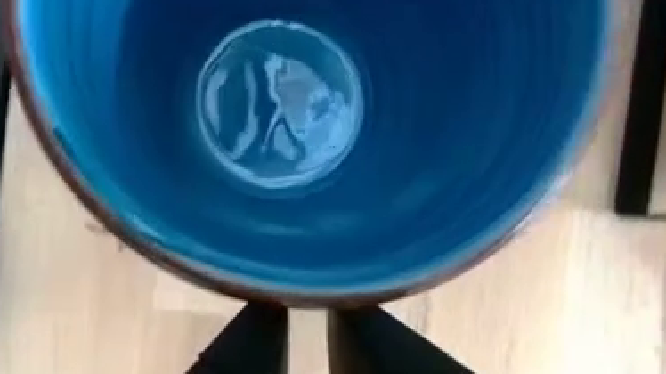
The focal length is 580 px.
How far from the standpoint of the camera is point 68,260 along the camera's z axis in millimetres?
171

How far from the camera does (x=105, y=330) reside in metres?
0.173

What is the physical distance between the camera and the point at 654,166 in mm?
202

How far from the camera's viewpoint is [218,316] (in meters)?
0.178

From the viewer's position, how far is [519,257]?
19.5 cm

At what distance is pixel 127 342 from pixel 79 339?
0.015 meters

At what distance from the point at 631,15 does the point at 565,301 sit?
0.095 meters

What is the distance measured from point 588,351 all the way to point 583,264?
0.094ft

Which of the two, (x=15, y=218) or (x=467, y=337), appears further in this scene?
(x=467, y=337)

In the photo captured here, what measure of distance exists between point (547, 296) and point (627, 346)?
32 mm

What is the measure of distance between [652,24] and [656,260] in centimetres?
7.7

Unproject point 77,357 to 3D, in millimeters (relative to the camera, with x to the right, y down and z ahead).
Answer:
(-80, 53, 171)

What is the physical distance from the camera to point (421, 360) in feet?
0.246

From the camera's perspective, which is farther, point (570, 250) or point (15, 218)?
point (570, 250)

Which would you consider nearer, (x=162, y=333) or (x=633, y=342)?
(x=162, y=333)

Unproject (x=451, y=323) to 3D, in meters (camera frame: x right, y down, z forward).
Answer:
(0.037, 0.044, 0.190)

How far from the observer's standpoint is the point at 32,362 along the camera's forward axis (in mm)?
169

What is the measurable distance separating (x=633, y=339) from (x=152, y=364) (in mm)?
156

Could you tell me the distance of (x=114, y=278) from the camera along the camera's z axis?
0.173 m

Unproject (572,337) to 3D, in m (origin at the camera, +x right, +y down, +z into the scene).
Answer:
(0.077, 0.049, 0.197)

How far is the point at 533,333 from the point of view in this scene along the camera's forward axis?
0.639 ft
